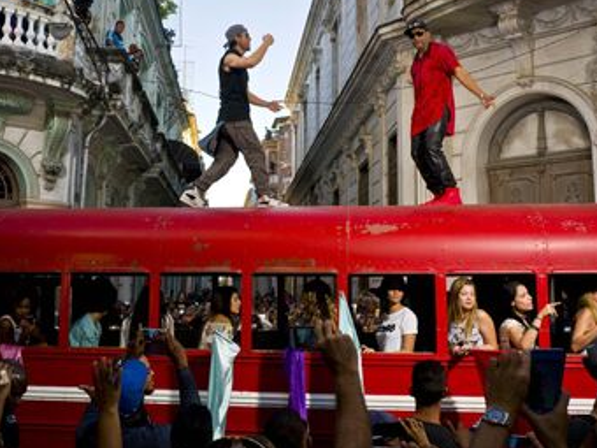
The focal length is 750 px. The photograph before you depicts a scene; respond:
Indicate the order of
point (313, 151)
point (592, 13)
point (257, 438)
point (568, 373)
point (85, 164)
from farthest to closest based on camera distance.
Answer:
point (313, 151) → point (85, 164) → point (592, 13) → point (568, 373) → point (257, 438)

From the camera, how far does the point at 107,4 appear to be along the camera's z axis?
18.1 meters

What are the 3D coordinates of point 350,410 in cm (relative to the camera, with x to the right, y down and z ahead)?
(16, 56, 231)

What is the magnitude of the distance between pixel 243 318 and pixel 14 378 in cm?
298

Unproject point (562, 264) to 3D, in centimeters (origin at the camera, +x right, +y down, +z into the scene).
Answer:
(220, 33, 640)

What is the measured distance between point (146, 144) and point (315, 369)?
15.0 meters

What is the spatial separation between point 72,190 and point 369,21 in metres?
8.58

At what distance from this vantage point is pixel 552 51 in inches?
463

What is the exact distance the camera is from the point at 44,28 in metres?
12.6

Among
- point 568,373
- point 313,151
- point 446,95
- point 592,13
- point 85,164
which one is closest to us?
point 568,373

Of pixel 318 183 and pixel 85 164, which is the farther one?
pixel 318 183

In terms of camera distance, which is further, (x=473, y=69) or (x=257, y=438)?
(x=473, y=69)

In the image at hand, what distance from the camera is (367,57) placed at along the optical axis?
1571 centimetres

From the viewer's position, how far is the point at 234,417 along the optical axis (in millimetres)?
6451

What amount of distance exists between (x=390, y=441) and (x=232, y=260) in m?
3.69

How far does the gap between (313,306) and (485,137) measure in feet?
22.0

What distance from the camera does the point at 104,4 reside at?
17898 millimetres

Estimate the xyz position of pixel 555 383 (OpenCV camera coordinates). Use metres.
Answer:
(0.77, 0.48, 2.32)

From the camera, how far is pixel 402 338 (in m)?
6.53

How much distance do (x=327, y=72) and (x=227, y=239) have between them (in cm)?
2105

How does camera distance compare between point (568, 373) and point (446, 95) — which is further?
point (446, 95)

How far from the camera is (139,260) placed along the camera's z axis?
6.69 m

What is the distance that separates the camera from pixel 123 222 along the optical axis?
6.86 meters
